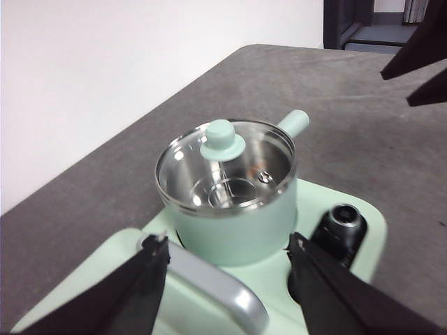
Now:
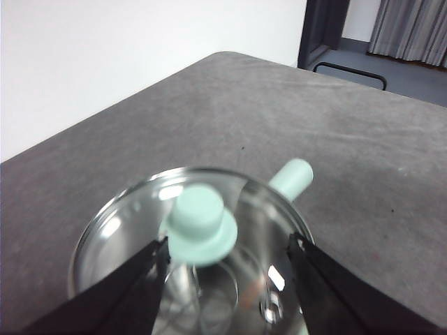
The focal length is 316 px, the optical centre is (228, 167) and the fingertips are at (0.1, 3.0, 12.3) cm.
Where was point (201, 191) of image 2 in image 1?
[220, 121]
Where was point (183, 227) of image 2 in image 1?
[212, 141]
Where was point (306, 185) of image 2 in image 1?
[304, 127]
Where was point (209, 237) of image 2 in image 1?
[227, 147]
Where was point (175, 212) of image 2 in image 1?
[207, 134]
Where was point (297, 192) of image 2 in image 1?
[297, 132]
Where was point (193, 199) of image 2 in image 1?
[216, 126]
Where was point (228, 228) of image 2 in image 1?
[239, 142]
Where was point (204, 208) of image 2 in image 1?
[222, 129]
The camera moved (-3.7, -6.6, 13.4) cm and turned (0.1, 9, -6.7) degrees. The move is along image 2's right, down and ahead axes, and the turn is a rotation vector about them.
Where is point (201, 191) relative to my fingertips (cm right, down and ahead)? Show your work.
Match in image 1: (220, 121)
Lens distortion: small
With the camera's turn undone = (220, 121) rotated by (-0.1, -9, 6.7) degrees = (175, 117)
Parallax in y = 117 − 191 = -74 px
Pixels from centre = 117 − 167 = -50 px
Depth = (focal length × move down − pixels from centre × move ahead) ÷ parallax = (316 × (-6.6) − (-50) × 13.4) ÷ (-74) = (-2085.6 − (-670)) ÷ (-74) = -1415.6 ÷ (-74) = 19.1 cm
Right of the camera = (x − centre x) × depth ÷ focal length = (201 − 228) × 19.1 ÷ 316 = -1.6 cm
Down from the camera = (y − centre y) × depth ÷ focal length = (191 − 167) × 19.1 ÷ 316 = 1.5 cm
From the fingertips = (right, down, depth) − fingertips = (-1.6, 1.5, 19.1) − (0.1, 3.0, 12.3) = (-1.7, -1.5, 6.8) cm
If I closed now, would that point be between the fingertips? no
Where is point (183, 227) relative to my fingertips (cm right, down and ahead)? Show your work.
Match in image 1: (212, 141)
Lens distortion: small
With the camera's turn undone = (212, 141) rotated by (-0.1, -9, 6.7) degrees = (165, 136)
Parallax in y = 136 − 227 = -91 px
Pixels from centre = 136 − 167 = -31 px
Depth = (focal length × move down − pixels from centre × move ahead) ÷ parallax = (316 × (-6.6) − (-31) × 13.4) ÷ (-91) = (-2085.6 − (-415.4)) ÷ (-91) = -1670.2 ÷ (-91) = 18.4 cm
Right of the camera = (x − centre x) × depth ÷ focal length = (183 − 228) × 18.4 ÷ 316 = -2.6 cm
Down from the camera = (y − centre y) × depth ÷ focal length = (227 − 167) × 18.4 ÷ 316 = 3.5 cm
From the fingertips = (right, down, depth) − fingertips = (-2.6, 3.5, 18.4) − (0.1, 3.0, 12.3) = (-2.7, 0.5, 6.1) cm
If I closed now, would that point be between the fingertips? no
